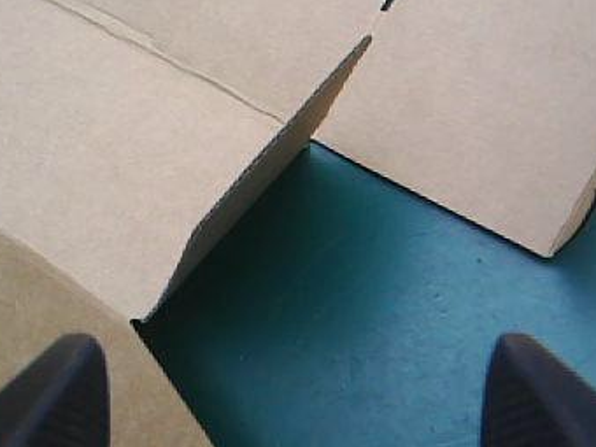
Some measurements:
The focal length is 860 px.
Comparing point (584, 269) with point (127, 121), the nearer to the camera is point (584, 269).
Measured in 3D, the distance from point (433, 172) to point (127, 121) is 12.6 centimeters.
The camera sees point (433, 172) at a depth of 31.8 centimeters.
The segment joining point (572, 204) and point (267, 260) has a length of 11.1 centimeters.
Point (127, 204) sits 32.8 centimeters from the camera.
The distance from the camera to point (572, 204) is 30.0 centimeters.
The camera depth at point (567, 211) is 30.0 centimeters.
